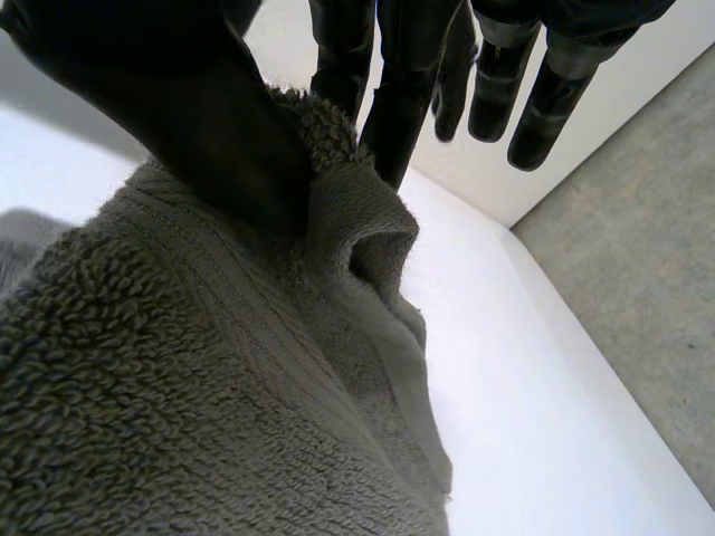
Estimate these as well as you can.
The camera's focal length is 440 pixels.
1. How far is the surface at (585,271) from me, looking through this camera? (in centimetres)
67.3 cm
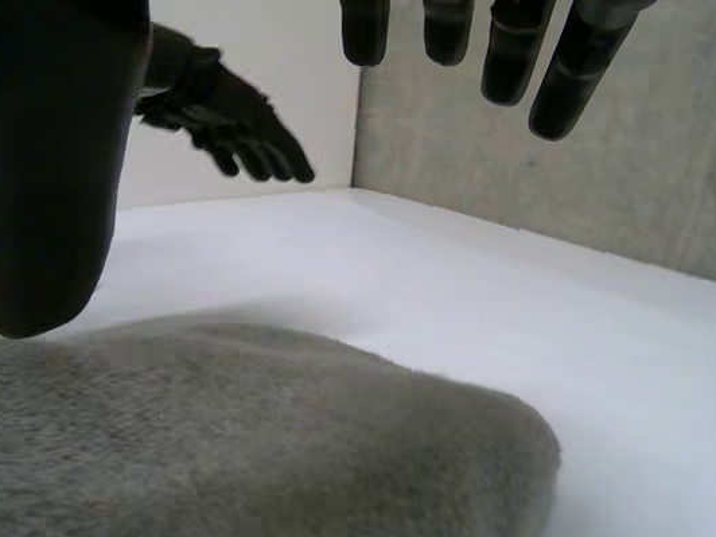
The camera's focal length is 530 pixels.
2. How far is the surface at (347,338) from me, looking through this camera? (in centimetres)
39.0 cm
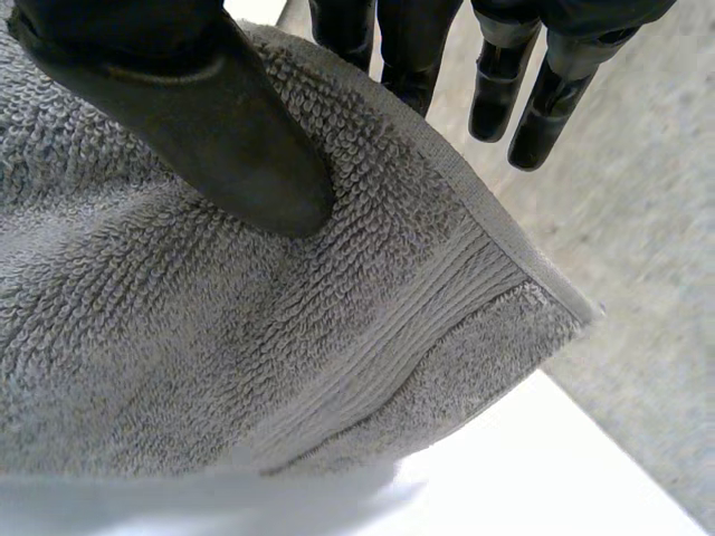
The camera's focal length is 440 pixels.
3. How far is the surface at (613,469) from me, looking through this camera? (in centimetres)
49.7 cm
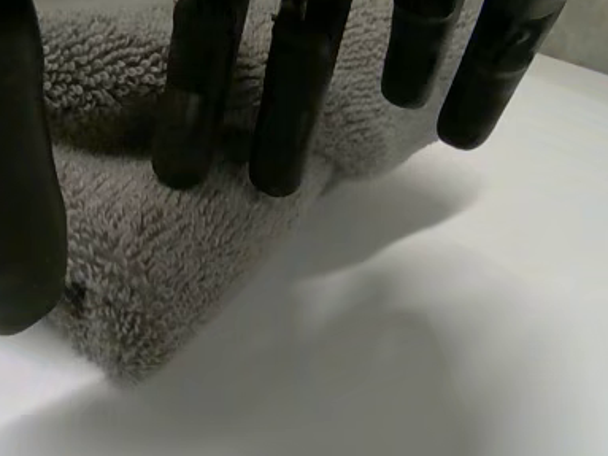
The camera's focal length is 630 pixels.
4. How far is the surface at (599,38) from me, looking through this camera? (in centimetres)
71.9 cm
